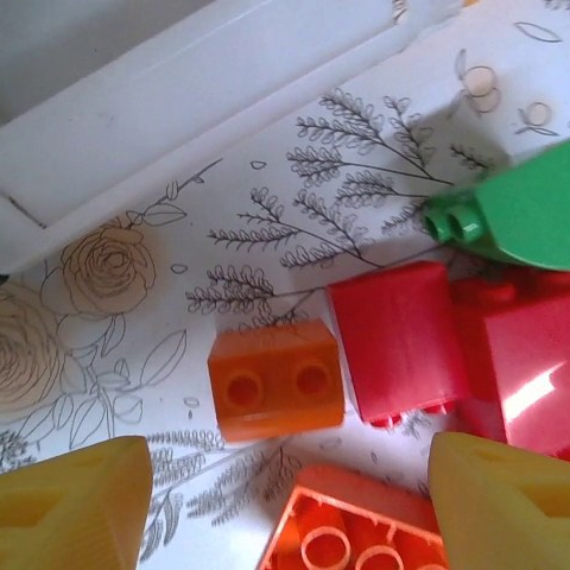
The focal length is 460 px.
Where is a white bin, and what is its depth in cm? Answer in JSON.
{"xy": [171, 107], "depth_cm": 9.3}
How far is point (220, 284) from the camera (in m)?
0.136
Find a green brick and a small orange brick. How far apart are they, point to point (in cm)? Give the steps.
Green brick: at (545, 208), depth ≈ 10.7 cm
Small orange brick: at (276, 380), depth ≈ 10.9 cm
Gap in the image plane ≈ 7.4 cm
Depth gap = 10.9 − 10.7 = 0.2 cm
Distance = √(gap in the image plane² + depth gap²) = √(7.4² + 0.2²) = 7.4 cm
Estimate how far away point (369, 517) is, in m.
0.128
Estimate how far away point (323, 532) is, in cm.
12.4
